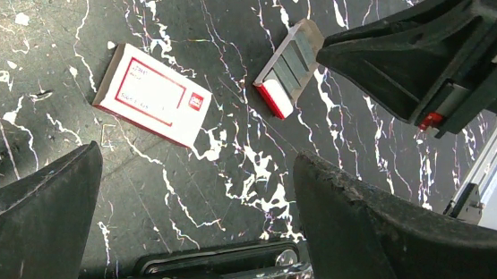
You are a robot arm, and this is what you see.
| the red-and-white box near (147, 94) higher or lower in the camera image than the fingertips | Higher |
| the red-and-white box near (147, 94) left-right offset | Left 1.1 inches |
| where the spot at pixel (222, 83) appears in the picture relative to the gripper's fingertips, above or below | Above |
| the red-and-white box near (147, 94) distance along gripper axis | 2.7 inches |
